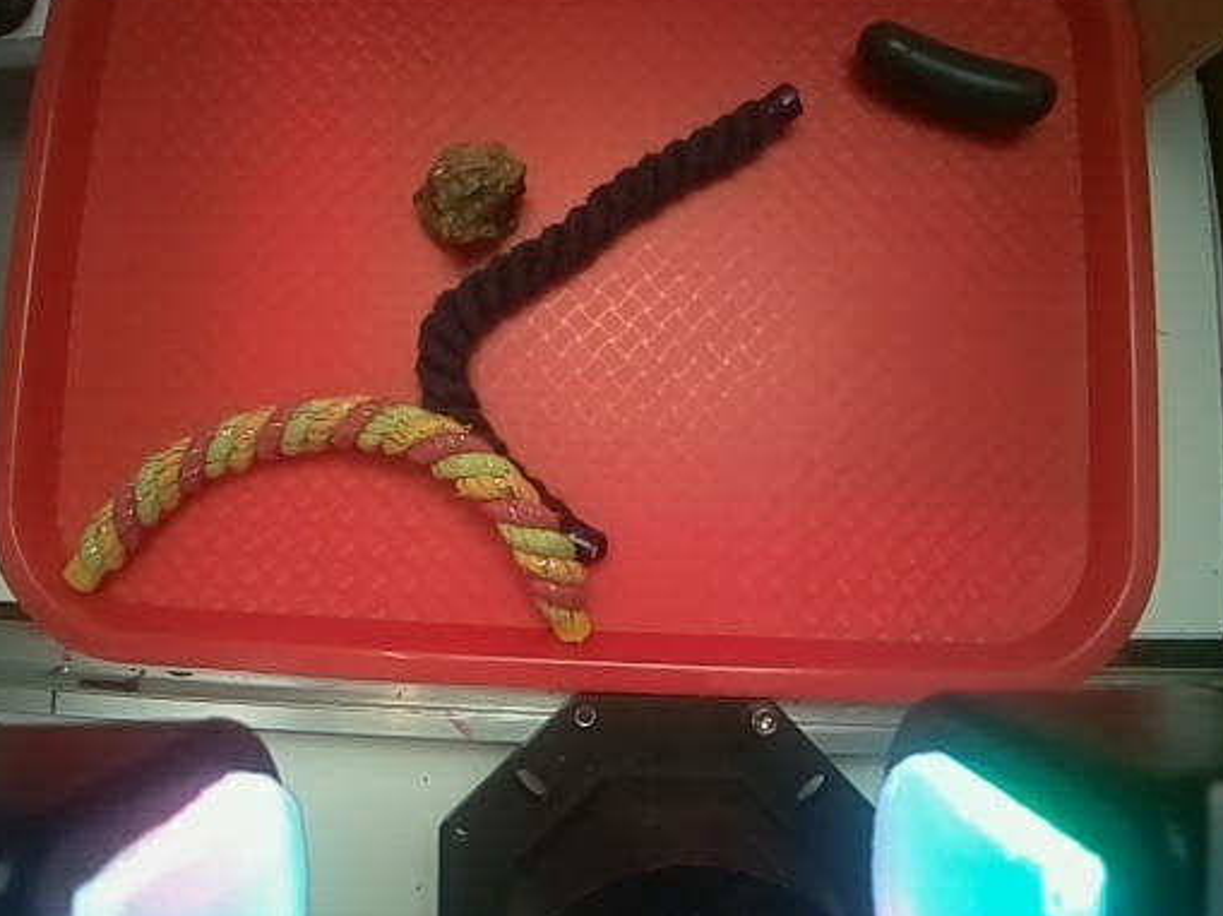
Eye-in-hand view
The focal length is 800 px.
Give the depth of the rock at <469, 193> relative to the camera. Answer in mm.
262 millimetres
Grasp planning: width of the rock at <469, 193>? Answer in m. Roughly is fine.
0.04 metres
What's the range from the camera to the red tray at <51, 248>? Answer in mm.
290 millimetres
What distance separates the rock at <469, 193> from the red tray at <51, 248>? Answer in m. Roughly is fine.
0.17 metres
